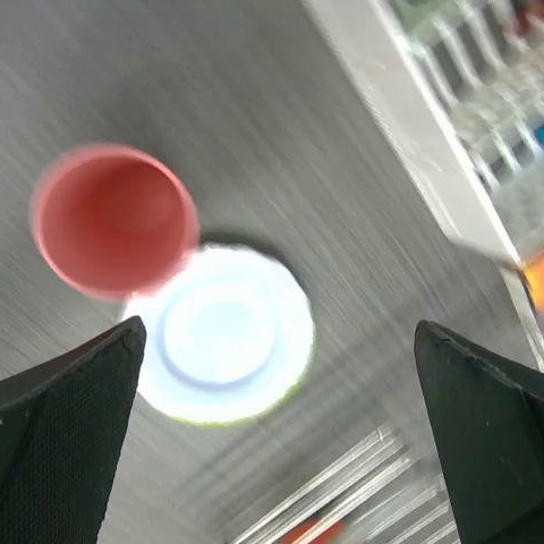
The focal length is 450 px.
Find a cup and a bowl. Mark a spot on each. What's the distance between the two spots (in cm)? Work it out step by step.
Cup: pixel (115, 219), depth: about 30.9 cm
Bowl: pixel (228, 333), depth: about 35.7 cm
Difference across the image: about 11.2 cm
Depth difference = 35.7 - 30.9 = 4.8 cm
Straight-line distance = sqrt(difference across the image^2 + depth difference^2) = sqrt(11.2^2 + 4.8^2) = 12.2 cm
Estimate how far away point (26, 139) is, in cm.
29.4
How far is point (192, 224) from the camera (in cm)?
24.6
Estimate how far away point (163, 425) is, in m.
0.38
